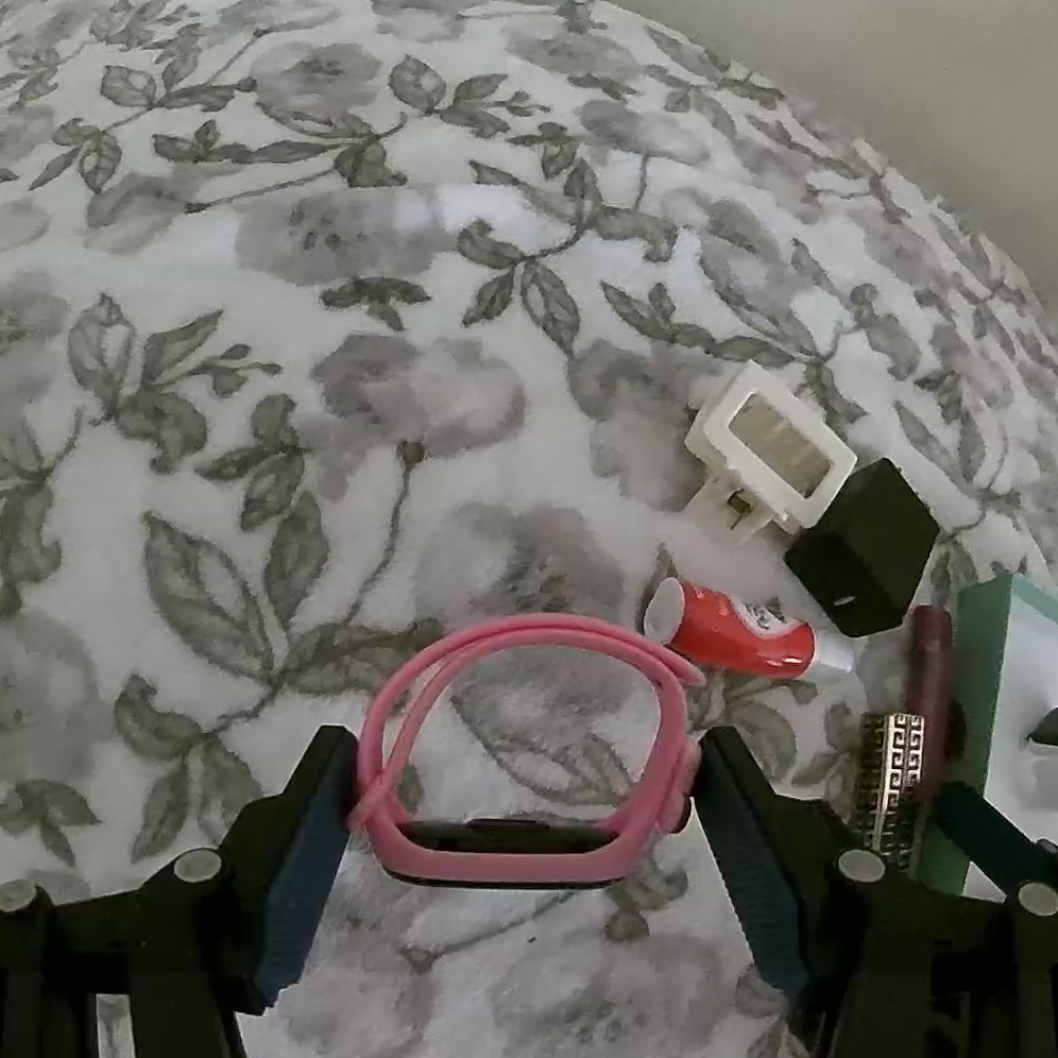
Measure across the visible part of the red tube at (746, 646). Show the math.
True size ≈ 2.0 cm
Edges: (738, 670), (760, 608)
Size in pixels = √((760 − 738)² + (670 − 608)²) = 66 px
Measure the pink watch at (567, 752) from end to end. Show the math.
True size ≈ 6.2 cm
Edges: (358, 742), (698, 759)
Size in pixels = √((698 − 358)² + (759 − 742)²) = 340 px
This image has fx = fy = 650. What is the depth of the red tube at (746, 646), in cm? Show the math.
Depth = focal length × true size ÷ size in pixels = 650 × 2.0 ÷ 66 = 19.7 cm
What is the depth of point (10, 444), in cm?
16.2
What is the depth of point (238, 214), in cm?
19.0
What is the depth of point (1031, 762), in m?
0.226
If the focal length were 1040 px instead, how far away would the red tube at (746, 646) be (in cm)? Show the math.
Depth = focal length × true size ÷ size in pixels = 1040 × 2.0 ÷ 66 = 31.5 cm
